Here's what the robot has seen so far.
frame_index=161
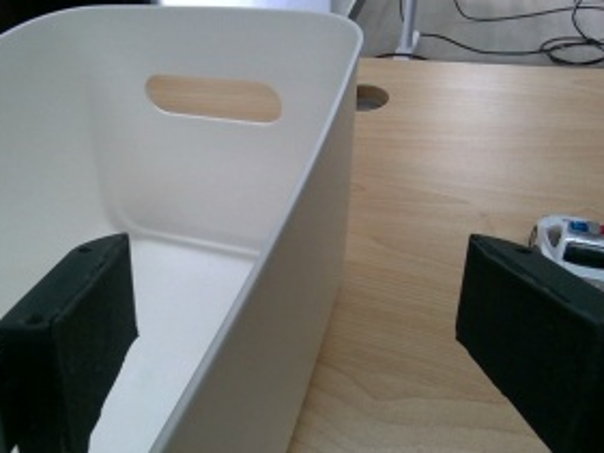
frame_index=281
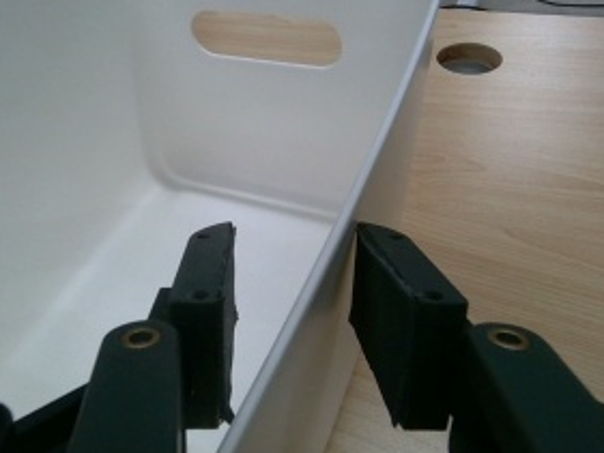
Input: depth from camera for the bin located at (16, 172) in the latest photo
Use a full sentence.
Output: The camera's distance to the bin located at (16, 172) in the latest photo comes out to 21.4 cm.
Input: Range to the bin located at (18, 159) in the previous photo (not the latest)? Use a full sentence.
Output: The z-distance from the camera to the bin located at (18, 159) in the previous photo (not the latest) is 24.4 cm.
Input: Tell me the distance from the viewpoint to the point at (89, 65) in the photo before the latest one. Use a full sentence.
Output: The point at (89, 65) in the photo before the latest one has a depth from the camera of 27.0 cm.
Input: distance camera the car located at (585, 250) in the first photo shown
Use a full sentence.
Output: The distance from the camera to the car located at (585, 250) in the first photo shown is 25.9 cm.
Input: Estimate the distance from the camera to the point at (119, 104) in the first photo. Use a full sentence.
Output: The camera depth at the point at (119, 104) in the first photo is 28.0 cm.
